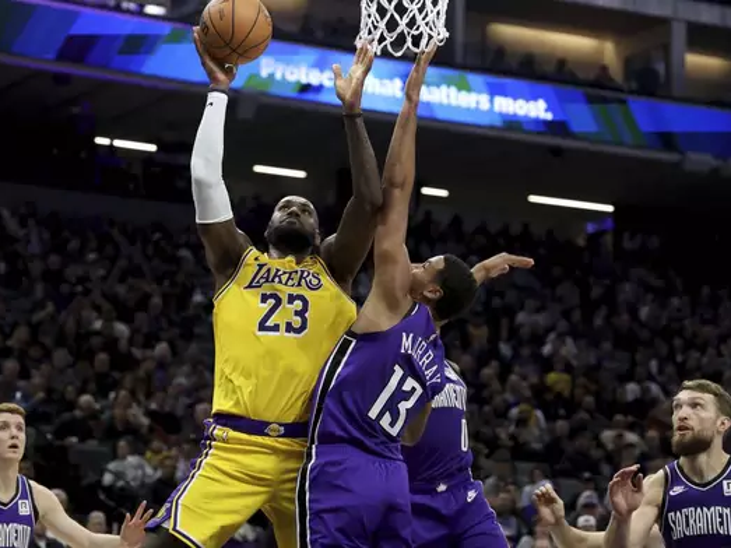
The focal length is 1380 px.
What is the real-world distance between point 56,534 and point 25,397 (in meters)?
5.86

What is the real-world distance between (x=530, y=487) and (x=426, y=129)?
686 cm

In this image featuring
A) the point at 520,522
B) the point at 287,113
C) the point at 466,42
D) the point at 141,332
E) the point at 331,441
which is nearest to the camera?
the point at 331,441

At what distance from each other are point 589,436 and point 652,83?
26.9 ft

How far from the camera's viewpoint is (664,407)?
1738 centimetres

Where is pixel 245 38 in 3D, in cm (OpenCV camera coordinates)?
(-48, -95, 554)

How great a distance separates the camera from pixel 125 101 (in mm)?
18849

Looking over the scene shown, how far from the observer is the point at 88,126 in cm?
1980

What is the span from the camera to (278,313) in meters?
5.37

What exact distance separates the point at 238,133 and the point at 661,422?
743 centimetres

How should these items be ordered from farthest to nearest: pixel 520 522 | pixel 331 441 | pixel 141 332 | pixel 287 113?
pixel 287 113, pixel 141 332, pixel 520 522, pixel 331 441

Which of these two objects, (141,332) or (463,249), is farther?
(463,249)

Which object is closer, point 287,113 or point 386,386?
point 386,386

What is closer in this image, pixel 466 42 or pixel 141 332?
pixel 141 332

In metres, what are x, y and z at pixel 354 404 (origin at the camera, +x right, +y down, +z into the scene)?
(-0.04, 0.49, 5.18)

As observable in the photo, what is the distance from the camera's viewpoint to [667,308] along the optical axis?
21.0 meters

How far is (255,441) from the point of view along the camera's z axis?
5277 mm

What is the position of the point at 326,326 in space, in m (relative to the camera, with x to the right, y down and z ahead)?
(-0.15, 0.21, 5.40)

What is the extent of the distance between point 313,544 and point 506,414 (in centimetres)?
1107

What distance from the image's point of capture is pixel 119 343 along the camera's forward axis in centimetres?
1461

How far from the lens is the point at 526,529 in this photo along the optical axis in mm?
12711

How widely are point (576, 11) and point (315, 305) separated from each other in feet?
59.6

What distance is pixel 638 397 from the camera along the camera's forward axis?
17.7 m
